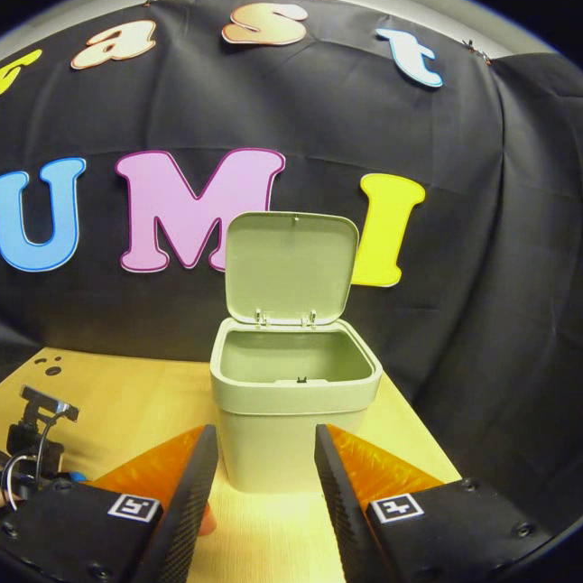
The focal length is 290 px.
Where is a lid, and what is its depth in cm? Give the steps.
Location: (291, 248)
Endpoints: (226, 265), (352, 272)
Apparent size = √((352 − 226)² + (272 − 265)²) = 126 px
Real size ≈ 19.2 cm
Distance = focal length × real size ÷ apparent size = 290 × 19.2 ÷ 126 = 44.2 cm
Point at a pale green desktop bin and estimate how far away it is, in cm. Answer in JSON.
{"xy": [296, 370], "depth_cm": 53.1}
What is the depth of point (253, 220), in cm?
38.5
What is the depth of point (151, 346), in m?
0.75
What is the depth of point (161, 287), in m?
0.64
